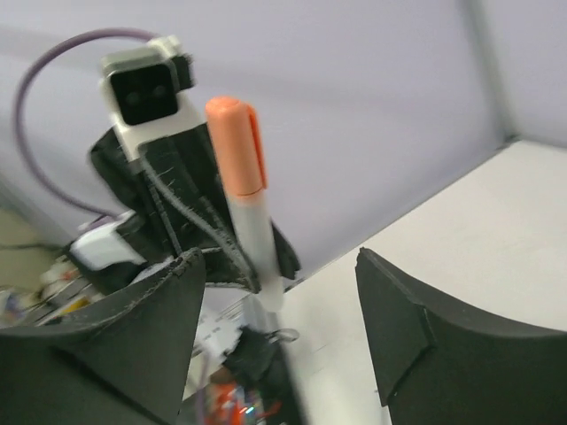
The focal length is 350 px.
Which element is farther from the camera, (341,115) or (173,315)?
(341,115)

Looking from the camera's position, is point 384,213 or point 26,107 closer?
point 26,107

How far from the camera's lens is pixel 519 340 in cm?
4.7

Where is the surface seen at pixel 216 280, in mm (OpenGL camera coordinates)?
(-42, -40, -213)

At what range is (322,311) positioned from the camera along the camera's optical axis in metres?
0.72

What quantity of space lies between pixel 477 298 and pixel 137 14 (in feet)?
2.54

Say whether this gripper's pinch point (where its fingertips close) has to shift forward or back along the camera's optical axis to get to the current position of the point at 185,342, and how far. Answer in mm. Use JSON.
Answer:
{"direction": "back", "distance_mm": 32}

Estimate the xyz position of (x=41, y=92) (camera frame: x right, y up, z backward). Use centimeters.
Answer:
(-45.8, 23.0, -64.0)

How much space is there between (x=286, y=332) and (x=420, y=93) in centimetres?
62.4

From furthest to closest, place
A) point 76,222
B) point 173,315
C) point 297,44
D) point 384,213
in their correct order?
point 384,213 > point 76,222 > point 297,44 > point 173,315

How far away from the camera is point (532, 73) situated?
2.333 ft

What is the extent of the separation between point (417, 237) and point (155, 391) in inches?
28.61

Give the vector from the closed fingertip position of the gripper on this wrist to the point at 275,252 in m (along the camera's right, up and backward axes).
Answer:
(-0.003, -0.002, -0.030)

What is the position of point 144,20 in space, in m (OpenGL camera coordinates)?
(-0.258, 0.358, -0.629)

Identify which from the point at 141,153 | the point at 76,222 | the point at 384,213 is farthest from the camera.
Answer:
the point at 384,213

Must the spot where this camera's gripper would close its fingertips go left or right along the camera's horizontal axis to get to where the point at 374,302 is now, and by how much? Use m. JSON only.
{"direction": "right", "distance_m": 0.033}

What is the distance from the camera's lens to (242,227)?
0.17 meters

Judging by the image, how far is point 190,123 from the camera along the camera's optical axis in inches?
9.83

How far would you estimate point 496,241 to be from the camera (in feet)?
2.06

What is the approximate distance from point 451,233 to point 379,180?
23.5 cm

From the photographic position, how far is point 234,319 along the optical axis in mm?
864

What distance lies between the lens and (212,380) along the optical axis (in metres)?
0.70

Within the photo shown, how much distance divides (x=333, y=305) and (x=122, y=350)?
0.68 m

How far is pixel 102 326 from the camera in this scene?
0.07 m

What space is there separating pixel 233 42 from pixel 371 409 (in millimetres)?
693

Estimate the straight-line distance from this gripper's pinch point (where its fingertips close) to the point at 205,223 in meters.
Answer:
0.07

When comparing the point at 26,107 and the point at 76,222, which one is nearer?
the point at 26,107
